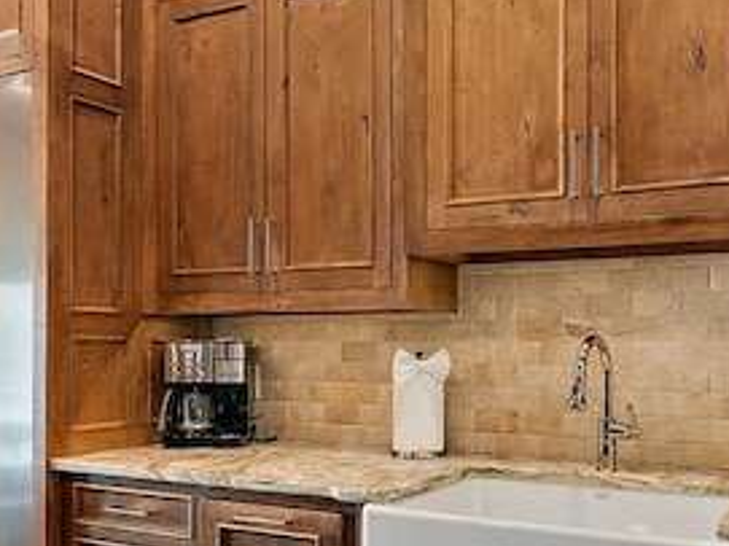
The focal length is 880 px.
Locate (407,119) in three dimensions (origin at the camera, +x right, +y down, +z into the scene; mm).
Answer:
(135, -431, 2565)

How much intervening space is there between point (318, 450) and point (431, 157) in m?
1.04

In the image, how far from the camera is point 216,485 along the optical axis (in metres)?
2.45

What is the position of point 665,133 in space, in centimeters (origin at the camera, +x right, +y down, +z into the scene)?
(74, -34, 210)

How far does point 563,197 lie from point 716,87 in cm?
46

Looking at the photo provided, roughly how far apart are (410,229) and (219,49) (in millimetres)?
954

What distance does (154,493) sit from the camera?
2620mm

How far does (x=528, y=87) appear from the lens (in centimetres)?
234

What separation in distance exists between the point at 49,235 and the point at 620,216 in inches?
67.9

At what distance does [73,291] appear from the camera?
2936 mm

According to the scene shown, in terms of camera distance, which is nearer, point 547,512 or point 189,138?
point 547,512

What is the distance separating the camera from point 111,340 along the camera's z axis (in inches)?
120

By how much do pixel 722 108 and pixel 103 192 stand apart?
6.49ft

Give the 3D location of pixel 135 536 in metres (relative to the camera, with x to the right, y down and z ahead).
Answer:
(-0.65, 0.77, 2.66)

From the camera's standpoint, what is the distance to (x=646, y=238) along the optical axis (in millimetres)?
2134

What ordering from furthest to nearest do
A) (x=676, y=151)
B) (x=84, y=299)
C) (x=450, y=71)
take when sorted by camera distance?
(x=84, y=299)
(x=450, y=71)
(x=676, y=151)

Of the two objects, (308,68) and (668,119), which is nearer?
(668,119)

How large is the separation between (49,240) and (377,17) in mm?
1196

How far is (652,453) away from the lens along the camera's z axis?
2386 millimetres

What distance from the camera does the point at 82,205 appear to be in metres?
2.99

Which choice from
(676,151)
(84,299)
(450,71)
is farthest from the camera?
(84,299)

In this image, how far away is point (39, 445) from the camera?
285 cm

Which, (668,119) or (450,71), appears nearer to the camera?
(668,119)
